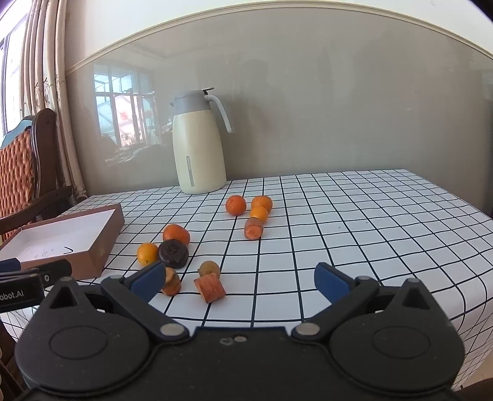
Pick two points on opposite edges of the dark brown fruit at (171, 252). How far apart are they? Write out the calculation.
True span ≈ 4.4 cm
Edges: (157, 248), (188, 258)
Span in pixels = √((188 - 157)² + (258 - 248)²) = 33 px
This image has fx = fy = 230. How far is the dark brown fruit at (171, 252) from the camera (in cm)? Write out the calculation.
Depth = focal length · true span / span in pixels = 230 · 4.4 / 33 = 30.7 cm
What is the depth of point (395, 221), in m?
0.327
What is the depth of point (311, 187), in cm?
53.6
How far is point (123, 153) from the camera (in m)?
0.721
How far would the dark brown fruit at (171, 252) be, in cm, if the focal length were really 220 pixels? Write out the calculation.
Depth = focal length · true span / span in pixels = 220 · 4.4 / 33 = 29.3 cm
